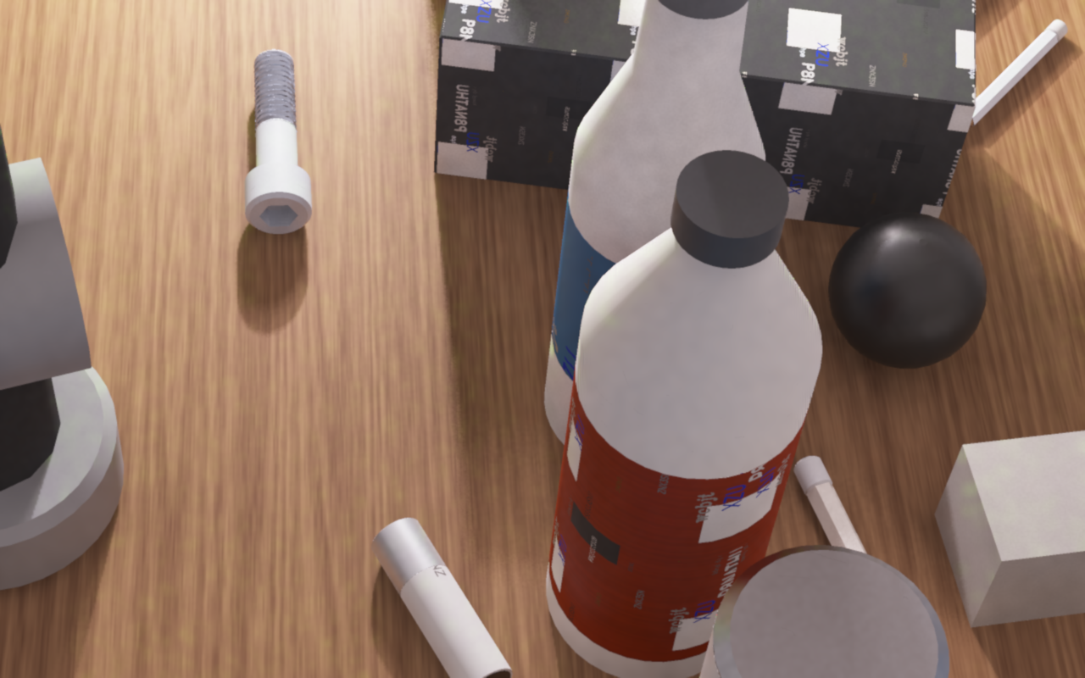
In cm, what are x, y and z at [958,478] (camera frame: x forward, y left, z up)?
(75.5, -14.1, -4.7)

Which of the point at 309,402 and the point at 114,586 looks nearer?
the point at 114,586

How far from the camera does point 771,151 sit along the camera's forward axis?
2.712 feet

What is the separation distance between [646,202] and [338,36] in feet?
0.88

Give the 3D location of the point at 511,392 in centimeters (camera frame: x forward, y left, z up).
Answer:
(80.2, 1.1, -1.9)

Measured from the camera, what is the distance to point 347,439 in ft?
2.58

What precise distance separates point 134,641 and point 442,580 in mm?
104

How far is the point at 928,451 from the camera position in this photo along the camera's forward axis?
79.9 cm

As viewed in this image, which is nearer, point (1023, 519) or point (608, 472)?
point (608, 472)

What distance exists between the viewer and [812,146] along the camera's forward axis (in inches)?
32.36

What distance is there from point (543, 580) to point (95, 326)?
0.19 m

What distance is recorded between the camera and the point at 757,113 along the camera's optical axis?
0.81 meters

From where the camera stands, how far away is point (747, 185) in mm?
587

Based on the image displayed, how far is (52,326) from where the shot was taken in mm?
655

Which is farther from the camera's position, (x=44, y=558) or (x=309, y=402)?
(x=309, y=402)

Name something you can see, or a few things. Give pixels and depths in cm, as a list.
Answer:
- box (805, 69): 79.9 cm
- battery (437, 602): 73.0 cm

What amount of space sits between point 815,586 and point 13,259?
250mm

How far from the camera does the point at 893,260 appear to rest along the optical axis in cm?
78.0
